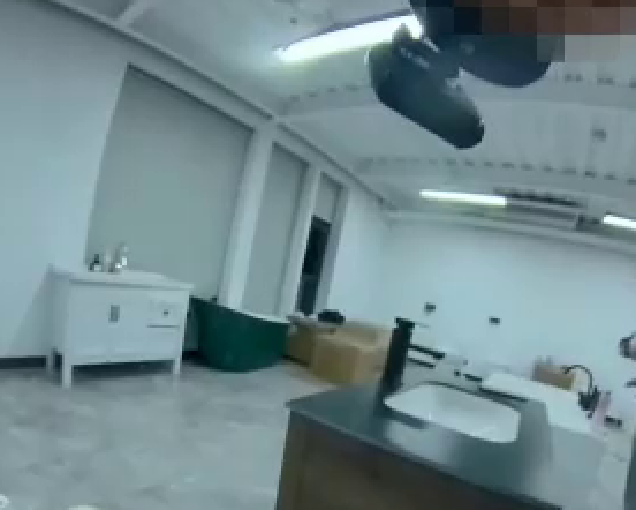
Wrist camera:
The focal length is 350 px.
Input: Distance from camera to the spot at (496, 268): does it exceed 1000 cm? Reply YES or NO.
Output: NO
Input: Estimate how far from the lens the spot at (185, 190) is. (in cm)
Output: 350.3 cm
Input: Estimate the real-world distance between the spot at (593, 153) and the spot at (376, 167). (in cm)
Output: 280.2 cm
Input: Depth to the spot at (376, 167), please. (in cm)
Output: 511.8 cm
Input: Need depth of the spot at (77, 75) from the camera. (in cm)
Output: 244.6 cm
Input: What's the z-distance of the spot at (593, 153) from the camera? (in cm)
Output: 310.1 cm
